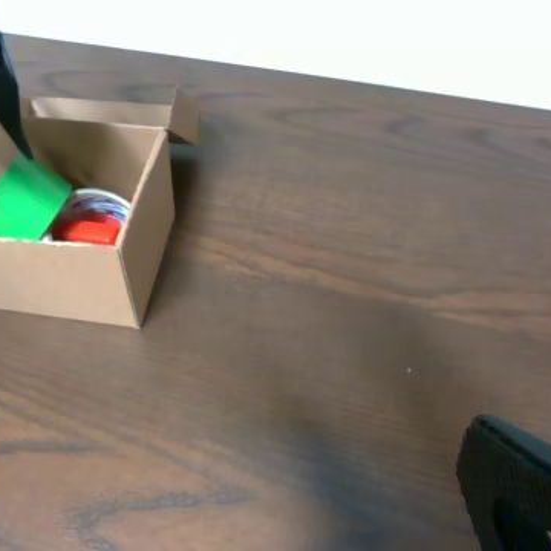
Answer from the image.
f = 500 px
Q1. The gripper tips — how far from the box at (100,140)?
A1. ~37.4 cm

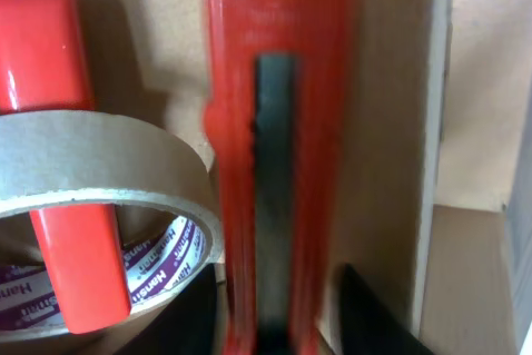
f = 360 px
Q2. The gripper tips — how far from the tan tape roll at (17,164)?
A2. ~6.8 cm

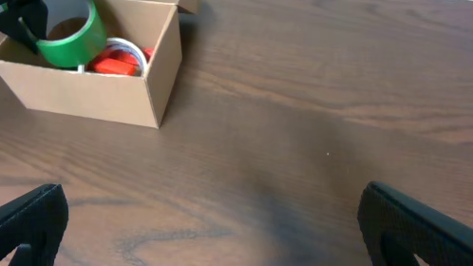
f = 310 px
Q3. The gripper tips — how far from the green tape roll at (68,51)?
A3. ~32.4 cm

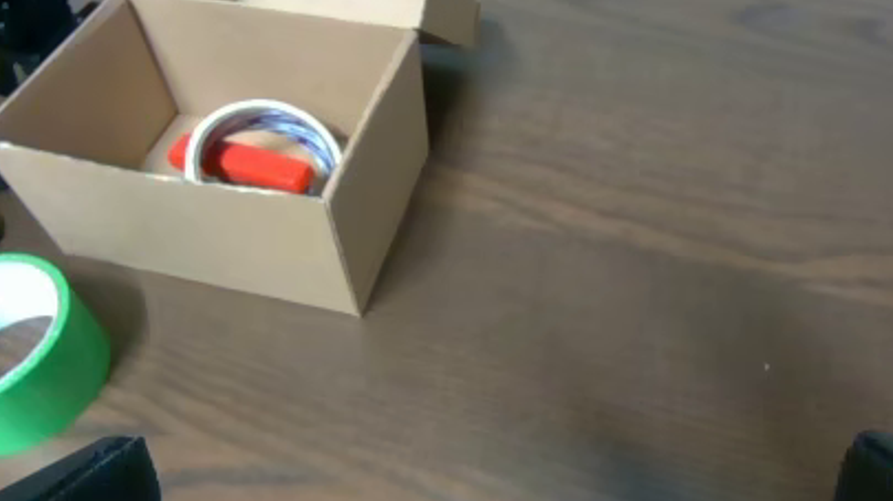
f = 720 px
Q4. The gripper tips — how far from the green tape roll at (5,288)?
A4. ~38.1 cm

